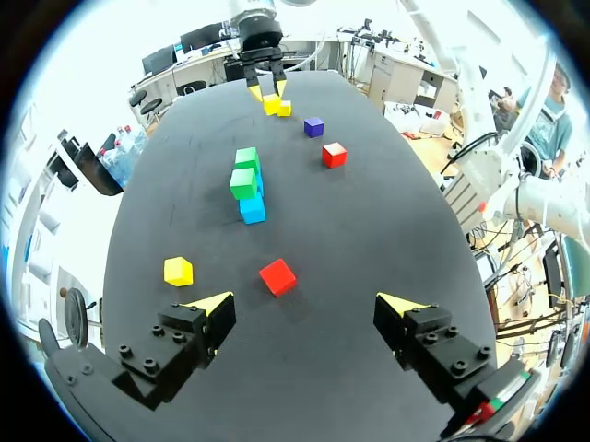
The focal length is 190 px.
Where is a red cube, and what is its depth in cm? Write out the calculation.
Pixel: (277, 275)
Endpoints: (269, 264), (287, 290)
Span in the image = √((287 - 269)² + (290 - 264)²) = 32 px
Physical span ≈ 3.5 cm
Distance from the camera = focal length · physical span / span in the image = 190 · 3.5 / 32 = 20.8 cm
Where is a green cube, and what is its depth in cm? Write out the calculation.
Pixel: (242, 183)
Endpoints: (242, 168), (244, 198)
Span in the image = √((244 - 242)² + (198 - 168)²) = 30 px
Physical span ≈ 3.9 cm
Distance from the camera = focal length · physical span / span in the image = 190 · 3.9 / 30 = 24.7 cm
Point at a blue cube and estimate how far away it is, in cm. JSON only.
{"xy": [253, 211], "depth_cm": 24.8}
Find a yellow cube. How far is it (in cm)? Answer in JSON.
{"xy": [177, 267], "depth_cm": 20.5}
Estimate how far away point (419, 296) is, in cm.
21.6
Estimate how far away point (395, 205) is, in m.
0.288
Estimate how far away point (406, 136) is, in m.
1.634
